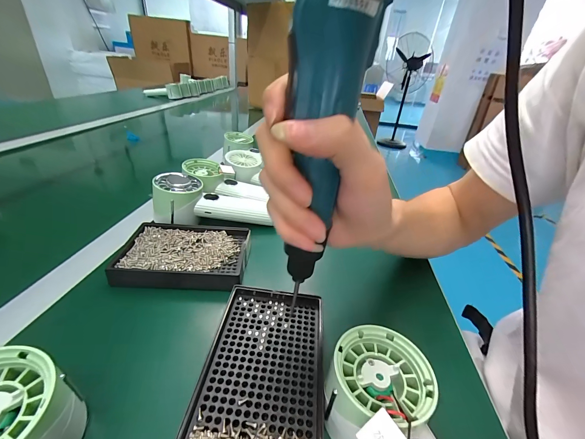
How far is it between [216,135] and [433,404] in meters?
1.870

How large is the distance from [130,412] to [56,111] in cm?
182.5

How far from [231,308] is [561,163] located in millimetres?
327

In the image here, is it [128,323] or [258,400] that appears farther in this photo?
[128,323]

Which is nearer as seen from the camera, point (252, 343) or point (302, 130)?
point (302, 130)

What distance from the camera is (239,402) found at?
7.29 inches

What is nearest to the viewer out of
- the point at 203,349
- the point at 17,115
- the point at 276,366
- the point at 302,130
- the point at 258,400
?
the point at 302,130

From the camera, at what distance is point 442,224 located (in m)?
0.307

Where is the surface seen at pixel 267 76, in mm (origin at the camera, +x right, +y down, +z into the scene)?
(-116, -647, 1196)

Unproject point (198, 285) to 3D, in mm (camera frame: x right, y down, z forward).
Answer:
(-101, 70, 283)

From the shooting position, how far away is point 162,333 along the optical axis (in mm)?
245

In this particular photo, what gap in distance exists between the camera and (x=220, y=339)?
22.5cm

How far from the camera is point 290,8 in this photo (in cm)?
98.5

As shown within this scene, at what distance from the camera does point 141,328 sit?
0.803ft

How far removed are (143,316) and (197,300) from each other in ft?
0.166

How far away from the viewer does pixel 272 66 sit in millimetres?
1167

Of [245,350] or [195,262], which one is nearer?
[245,350]

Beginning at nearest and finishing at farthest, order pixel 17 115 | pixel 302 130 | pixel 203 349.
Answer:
pixel 302 130 → pixel 203 349 → pixel 17 115

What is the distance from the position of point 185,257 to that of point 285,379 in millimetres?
177

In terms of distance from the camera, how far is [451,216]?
1.020ft

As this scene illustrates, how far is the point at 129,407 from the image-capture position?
0.630 ft

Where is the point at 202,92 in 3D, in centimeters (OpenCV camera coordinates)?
(-49.2, -69.6, 144.6)

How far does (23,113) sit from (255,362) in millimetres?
1905
